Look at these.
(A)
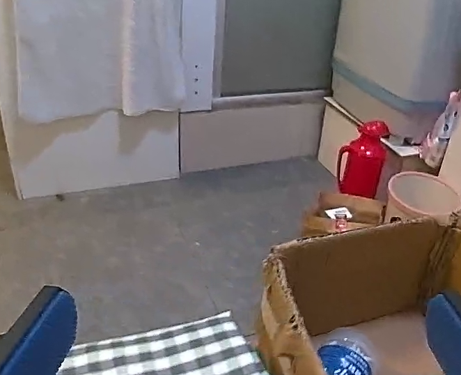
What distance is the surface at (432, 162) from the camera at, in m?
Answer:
1.26 m
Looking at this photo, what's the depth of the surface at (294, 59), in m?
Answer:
1.55 m
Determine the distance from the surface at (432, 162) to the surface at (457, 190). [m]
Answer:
0.13 m
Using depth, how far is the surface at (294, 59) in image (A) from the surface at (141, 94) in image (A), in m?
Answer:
0.60 m
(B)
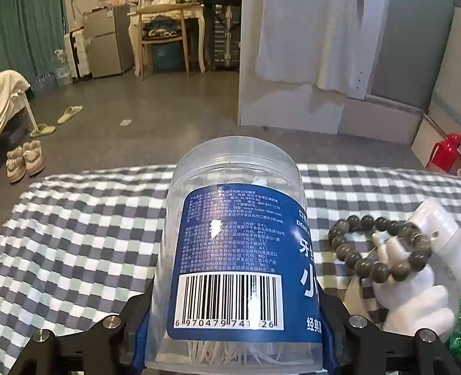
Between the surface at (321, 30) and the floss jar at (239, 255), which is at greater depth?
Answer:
The surface at (321, 30)
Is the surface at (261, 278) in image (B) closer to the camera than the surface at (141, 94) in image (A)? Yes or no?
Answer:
Yes
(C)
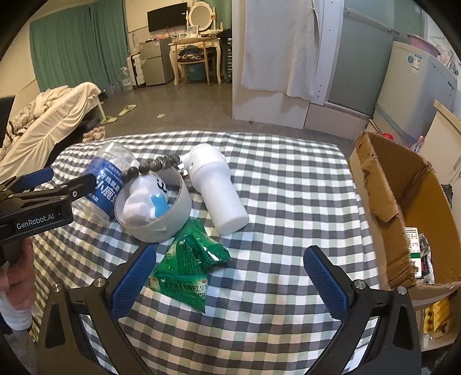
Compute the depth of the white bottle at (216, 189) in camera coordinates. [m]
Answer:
0.16 m
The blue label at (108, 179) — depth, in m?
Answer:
0.16 m
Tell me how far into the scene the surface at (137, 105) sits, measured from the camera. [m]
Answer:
1.83 m
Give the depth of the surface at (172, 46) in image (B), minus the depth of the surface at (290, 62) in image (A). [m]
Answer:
0.65 m
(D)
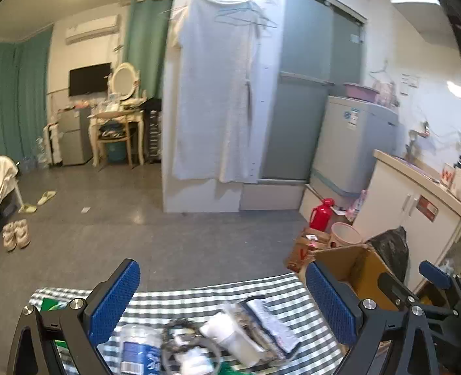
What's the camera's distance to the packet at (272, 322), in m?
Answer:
0.24 m
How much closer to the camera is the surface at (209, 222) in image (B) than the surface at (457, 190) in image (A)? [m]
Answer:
1.10 m
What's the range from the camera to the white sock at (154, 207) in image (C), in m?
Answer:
0.15 m
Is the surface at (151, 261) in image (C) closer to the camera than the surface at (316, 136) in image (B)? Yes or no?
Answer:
Yes
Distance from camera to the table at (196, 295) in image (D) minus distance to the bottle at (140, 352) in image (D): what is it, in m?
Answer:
0.15 m
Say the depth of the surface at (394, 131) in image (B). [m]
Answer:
1.38 m
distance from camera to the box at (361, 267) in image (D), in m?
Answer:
0.46 m
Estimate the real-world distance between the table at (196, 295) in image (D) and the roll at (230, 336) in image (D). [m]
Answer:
0.11 m
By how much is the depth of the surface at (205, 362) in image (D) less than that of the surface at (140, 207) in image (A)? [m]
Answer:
1.24 m
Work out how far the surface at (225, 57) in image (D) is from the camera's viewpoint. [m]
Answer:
1.09 m
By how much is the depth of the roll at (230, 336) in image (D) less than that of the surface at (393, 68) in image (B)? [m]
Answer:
0.91 m
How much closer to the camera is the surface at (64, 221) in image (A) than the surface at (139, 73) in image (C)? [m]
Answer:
0.84 m
